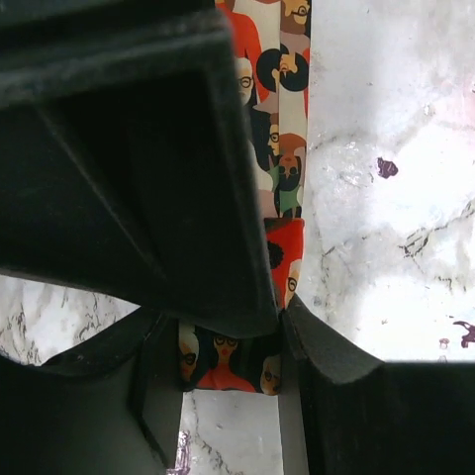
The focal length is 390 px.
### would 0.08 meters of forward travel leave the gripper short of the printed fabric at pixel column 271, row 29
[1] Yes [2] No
[2]

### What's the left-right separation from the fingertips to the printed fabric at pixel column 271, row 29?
right 0.014 meters

